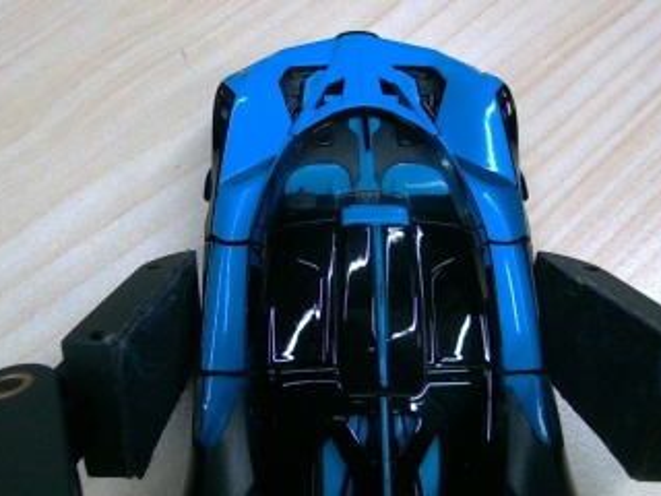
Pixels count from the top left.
Please tell me the depth of the car near (366, 156) as seen from the camera. Report lengths in inches. Answer in a sentence.
It's about 3.2 inches away.
How far away from the viewer does pixel (486, 377) sit (inches)? Tell me briefly.
Roughly 2.8 inches from the viewpoint.
Give me the depth of pixel (529, 282). Report lengths in inches. Tell me briefly.
Around 3.0 inches.
If you measured straight from pixel (544, 294) to the car near (366, 156) with a ruler, what would you get (inches)? Answer in a sentence.
It's about 1.6 inches.
Find the distance between pixel (544, 294) and the camera. Report lengths in inches. Answer in a sentence.
It's roughly 3.3 inches from the lens.
distance from camera to pixel (410, 463) (inches)? Tell me briefly.
Maybe 2.6 inches.
What is the distance between the camera and pixel (240, 48) (inches)? Tell me briefly.
Looks like 5.4 inches.
Find the distance between pixel (443, 387) and the camera. Report lengths in inches. Tell me briefly.
2.8 inches.
